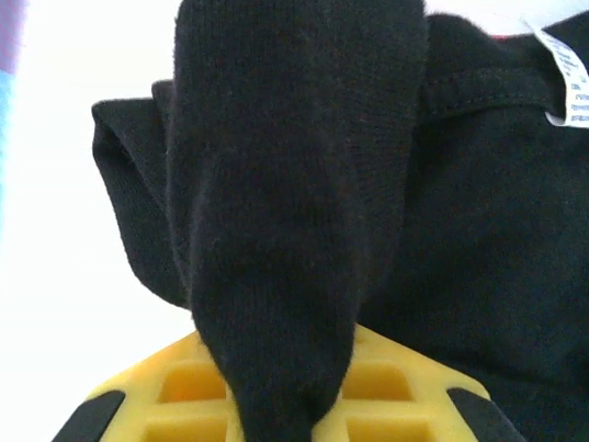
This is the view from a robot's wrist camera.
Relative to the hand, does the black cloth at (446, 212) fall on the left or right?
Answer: right
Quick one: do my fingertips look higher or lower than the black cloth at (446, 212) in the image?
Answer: lower
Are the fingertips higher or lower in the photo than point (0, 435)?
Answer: higher
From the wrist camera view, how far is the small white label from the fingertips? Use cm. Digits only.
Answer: 10.8
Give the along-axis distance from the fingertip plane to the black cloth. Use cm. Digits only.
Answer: 3.0
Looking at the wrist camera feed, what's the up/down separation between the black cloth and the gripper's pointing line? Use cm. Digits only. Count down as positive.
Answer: -1.5
